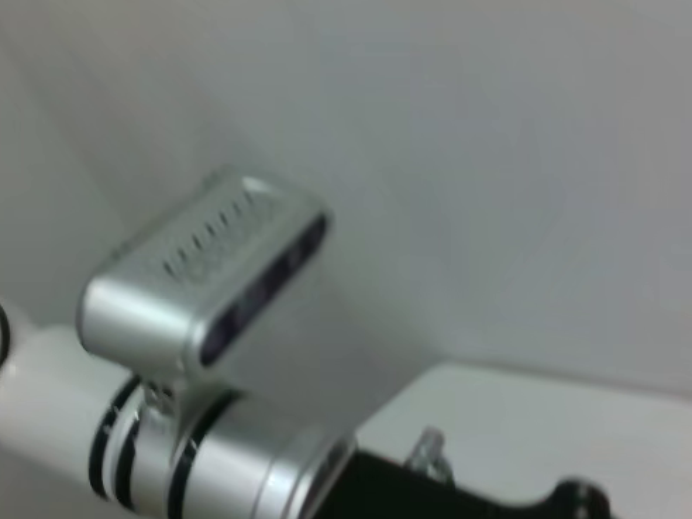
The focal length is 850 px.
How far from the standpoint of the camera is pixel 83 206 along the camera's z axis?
1.255 meters

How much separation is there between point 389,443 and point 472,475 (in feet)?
0.438

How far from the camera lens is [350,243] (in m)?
0.866

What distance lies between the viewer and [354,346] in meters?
1.019

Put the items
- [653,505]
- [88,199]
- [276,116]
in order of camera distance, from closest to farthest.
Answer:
1. [653,505]
2. [276,116]
3. [88,199]

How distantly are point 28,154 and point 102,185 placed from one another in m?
0.109

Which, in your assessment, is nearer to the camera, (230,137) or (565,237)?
(565,237)

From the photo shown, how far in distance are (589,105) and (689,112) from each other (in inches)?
2.52

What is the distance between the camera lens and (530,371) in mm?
769

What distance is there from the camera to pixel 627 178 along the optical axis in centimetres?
53.7

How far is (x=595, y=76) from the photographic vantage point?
501 mm

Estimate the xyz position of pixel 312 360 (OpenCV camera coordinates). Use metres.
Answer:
(-0.045, 0.135, 1.139)

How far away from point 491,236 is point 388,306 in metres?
0.230

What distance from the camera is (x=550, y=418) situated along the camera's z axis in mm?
699

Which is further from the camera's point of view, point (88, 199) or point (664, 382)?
point (88, 199)

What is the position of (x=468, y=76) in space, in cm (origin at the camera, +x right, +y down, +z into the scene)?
(8.2, -12.3, 58.0)

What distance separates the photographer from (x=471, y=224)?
69.5 centimetres

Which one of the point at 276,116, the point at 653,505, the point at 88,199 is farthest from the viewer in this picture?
the point at 88,199

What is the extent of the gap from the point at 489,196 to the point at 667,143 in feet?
0.572

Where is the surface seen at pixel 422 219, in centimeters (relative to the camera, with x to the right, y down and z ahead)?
(6.6, -3.5, 74.2)

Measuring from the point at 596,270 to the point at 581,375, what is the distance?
0.132m

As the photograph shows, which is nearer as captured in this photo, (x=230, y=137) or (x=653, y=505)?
(x=653, y=505)

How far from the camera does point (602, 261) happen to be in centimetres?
60.5
